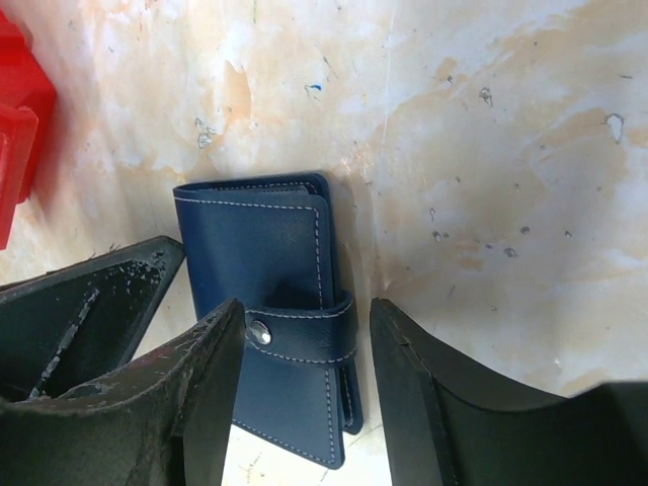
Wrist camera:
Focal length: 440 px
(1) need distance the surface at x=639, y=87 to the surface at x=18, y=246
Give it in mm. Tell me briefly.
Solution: Approximately 377 millimetres.
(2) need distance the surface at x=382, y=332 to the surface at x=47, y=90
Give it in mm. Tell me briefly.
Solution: Approximately 215 millimetres.
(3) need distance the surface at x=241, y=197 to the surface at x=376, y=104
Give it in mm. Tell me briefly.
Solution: Approximately 56 millimetres.
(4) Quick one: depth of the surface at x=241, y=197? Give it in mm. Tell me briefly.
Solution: That's 153 millimetres.
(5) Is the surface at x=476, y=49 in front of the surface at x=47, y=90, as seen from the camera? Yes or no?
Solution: yes
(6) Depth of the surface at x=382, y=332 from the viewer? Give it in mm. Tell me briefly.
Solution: That's 125 millimetres.
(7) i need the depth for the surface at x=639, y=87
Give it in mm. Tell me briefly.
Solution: Roughly 95 millimetres.
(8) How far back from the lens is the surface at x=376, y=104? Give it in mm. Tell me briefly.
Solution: About 131 millimetres.
